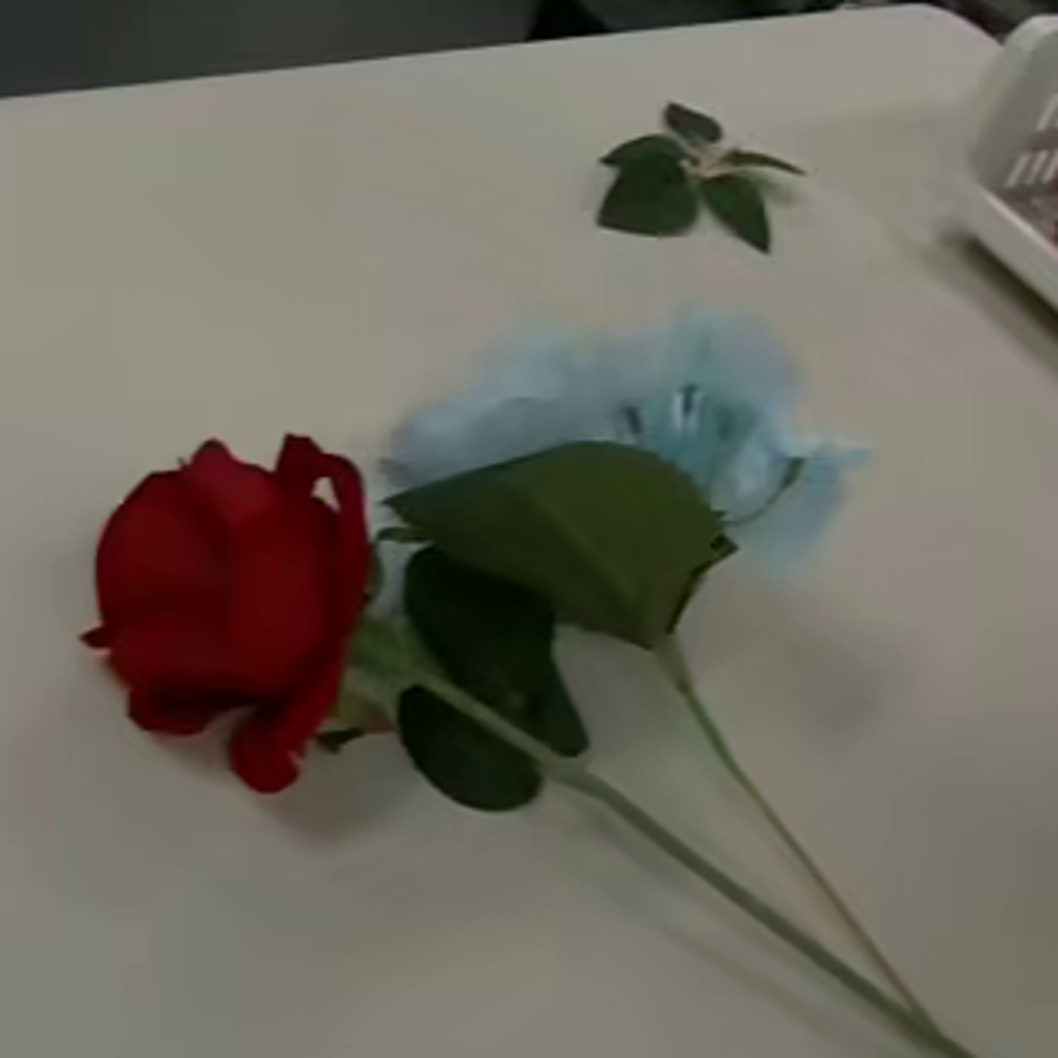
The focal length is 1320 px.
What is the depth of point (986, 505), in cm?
61.3
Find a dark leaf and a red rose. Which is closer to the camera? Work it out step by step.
Dark leaf: pixel (735, 201), depth ≈ 69.1 cm
Red rose: pixel (208, 589), depth ≈ 32.4 cm
Comparison: 32.4 < 69.1
Closer to the camera: red rose
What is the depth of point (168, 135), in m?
0.53
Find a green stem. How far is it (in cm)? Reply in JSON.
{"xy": [869, 942], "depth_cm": 41.5}
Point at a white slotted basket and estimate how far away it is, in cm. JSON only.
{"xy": [1042, 105], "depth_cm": 78.1}
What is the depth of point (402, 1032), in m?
0.33
